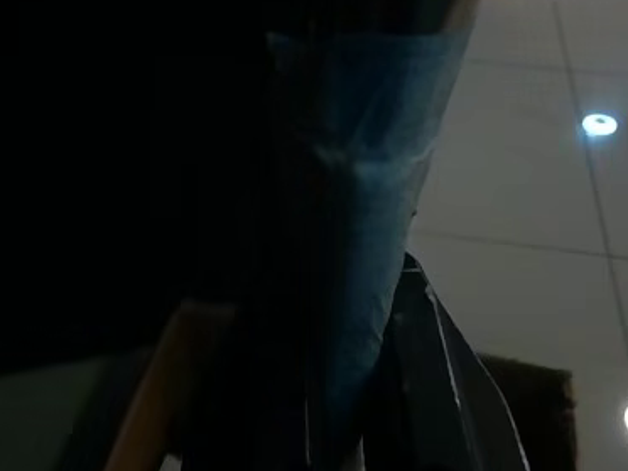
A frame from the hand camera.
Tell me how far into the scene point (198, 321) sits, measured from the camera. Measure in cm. I'd say 81.2 cm.
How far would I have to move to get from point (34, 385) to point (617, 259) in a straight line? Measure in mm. Close to 865 mm.
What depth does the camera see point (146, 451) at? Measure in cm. Close to 73.2 cm.
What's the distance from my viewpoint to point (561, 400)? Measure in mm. Roughly 713 mm.
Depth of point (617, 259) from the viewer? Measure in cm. Looks like 106.3 cm.
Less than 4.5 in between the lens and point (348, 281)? yes
